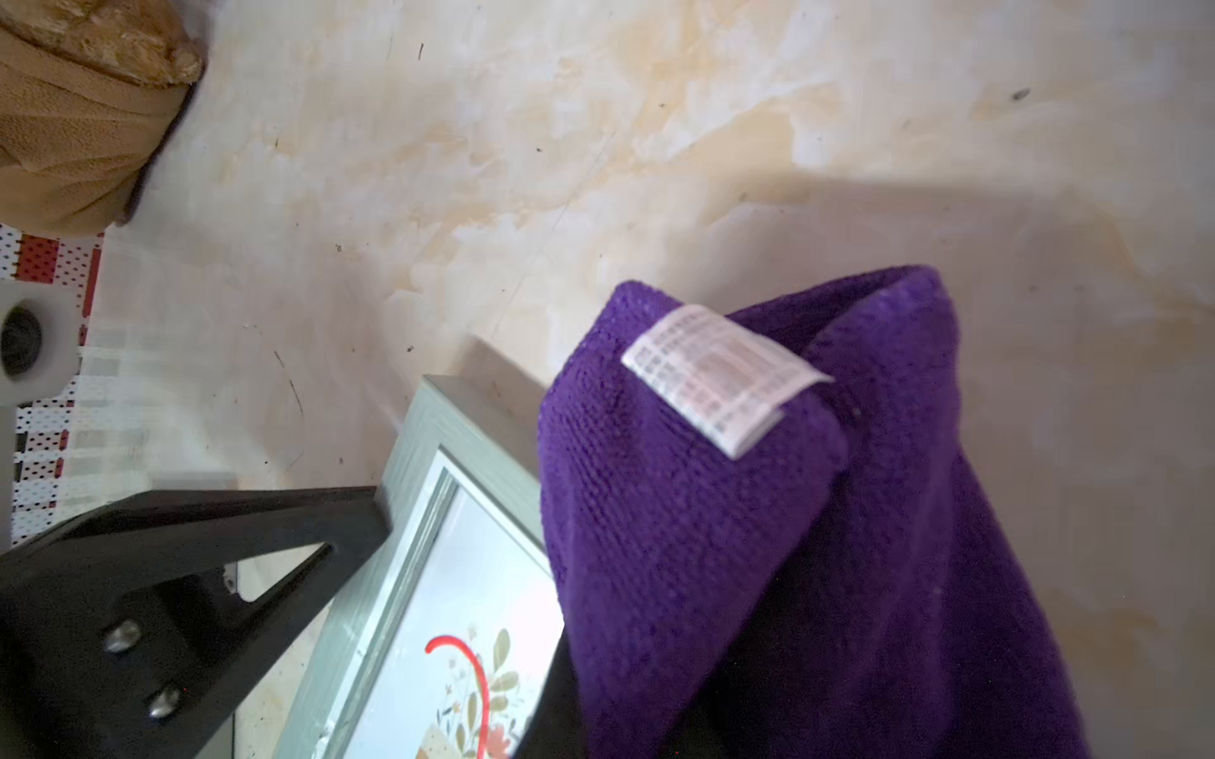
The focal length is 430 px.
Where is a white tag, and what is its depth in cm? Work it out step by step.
Location: (723, 372)
Edge pixels: (665, 316), (780, 418)
Apparent size = sqrt((780 - 665)**2 + (418 - 316)**2) = 154 px
True size ~ 2.6 cm
Distance = focal length * true size / apparent size = 430 * 2.6 / 154 = 7.3 cm
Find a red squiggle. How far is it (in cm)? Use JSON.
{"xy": [445, 639], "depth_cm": 15.2}
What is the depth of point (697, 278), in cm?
12.5
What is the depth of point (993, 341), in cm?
9.2
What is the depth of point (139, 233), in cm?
35.9
